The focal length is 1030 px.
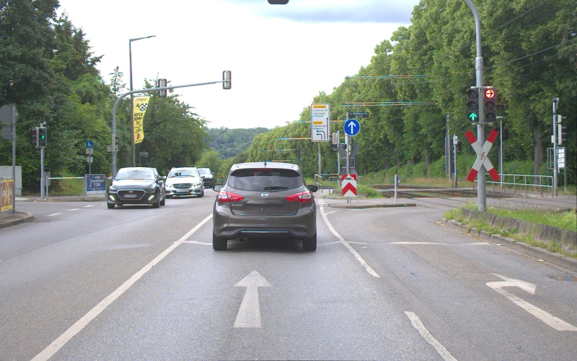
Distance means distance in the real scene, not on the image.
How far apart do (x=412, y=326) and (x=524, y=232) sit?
10.9m

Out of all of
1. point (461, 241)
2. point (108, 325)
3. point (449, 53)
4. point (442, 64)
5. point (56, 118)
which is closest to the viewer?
point (108, 325)

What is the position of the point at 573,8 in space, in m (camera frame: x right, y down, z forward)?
(13.74, -8.00, 49.38)

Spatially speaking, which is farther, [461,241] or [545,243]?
[461,241]

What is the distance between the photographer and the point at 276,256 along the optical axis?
16665mm

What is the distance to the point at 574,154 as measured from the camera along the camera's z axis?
1946 inches

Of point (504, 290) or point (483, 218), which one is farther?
point (483, 218)

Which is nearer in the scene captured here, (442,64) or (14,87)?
(14,87)

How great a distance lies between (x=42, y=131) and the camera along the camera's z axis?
161ft

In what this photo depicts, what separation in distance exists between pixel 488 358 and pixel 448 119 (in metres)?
70.1

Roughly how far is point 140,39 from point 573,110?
36536mm

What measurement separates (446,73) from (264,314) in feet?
222

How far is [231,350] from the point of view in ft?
26.9

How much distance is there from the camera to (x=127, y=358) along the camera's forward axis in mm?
8062

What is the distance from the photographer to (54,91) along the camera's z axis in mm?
49974

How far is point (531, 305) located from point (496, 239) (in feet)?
31.4

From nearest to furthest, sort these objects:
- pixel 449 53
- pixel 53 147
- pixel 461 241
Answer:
pixel 461 241, pixel 53 147, pixel 449 53

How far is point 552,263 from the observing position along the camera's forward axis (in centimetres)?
1582

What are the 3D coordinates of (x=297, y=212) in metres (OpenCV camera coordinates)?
(0.19, 0.57, 16.61)

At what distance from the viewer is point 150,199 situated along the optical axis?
35835mm

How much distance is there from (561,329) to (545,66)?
4482 cm

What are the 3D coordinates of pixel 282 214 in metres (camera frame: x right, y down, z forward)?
(-0.06, 0.61, 16.66)

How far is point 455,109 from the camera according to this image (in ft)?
225
